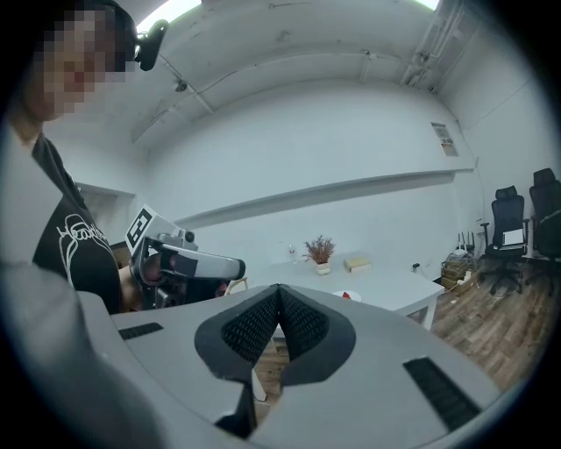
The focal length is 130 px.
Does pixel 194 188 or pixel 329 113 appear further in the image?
pixel 194 188

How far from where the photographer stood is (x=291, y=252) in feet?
4.629

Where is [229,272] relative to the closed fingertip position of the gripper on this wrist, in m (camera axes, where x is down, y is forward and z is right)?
(0.004, 0.034, -0.052)

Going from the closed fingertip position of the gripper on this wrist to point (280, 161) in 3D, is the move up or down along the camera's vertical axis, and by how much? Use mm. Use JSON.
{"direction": "up", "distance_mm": 687}

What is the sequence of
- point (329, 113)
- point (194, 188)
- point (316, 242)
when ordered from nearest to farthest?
point (316, 242)
point (329, 113)
point (194, 188)

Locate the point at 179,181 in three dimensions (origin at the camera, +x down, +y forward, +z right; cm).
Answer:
(-57.9, 159.6, -146.2)

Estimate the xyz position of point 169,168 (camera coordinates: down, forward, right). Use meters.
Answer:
(-0.848, 1.661, -1.767)

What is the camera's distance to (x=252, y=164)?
1377 millimetres

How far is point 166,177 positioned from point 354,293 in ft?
8.661

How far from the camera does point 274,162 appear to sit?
52.42 inches

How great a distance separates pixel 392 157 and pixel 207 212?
7.284 feet

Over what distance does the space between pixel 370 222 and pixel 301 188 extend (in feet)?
2.751

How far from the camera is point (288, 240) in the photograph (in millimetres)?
1434

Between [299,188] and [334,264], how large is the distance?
0.769 m

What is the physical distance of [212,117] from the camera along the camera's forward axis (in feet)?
5.036

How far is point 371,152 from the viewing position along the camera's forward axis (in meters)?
1.151

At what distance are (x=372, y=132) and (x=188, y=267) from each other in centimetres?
185.4

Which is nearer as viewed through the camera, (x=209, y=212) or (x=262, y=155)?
(x=262, y=155)

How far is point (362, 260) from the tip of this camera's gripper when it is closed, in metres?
0.946

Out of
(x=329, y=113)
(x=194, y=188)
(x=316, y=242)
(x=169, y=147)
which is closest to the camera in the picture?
(x=316, y=242)

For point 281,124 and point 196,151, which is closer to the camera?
point 281,124

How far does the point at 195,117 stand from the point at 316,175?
2.121m

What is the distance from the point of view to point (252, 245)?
1514 mm

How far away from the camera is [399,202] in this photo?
3.984 feet

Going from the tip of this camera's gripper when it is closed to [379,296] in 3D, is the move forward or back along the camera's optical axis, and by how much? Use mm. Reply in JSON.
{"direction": "forward", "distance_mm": 339}

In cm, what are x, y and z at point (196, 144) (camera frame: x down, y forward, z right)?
(-112.0, 155.9, -120.7)

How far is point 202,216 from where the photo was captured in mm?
1656
